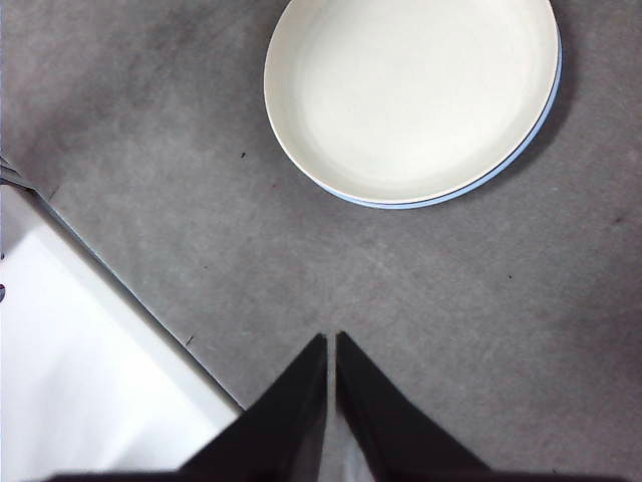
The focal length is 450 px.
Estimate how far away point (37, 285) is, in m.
0.43
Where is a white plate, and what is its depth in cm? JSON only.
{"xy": [399, 100], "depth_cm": 33.9}
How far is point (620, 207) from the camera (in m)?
0.28
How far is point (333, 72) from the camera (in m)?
0.36
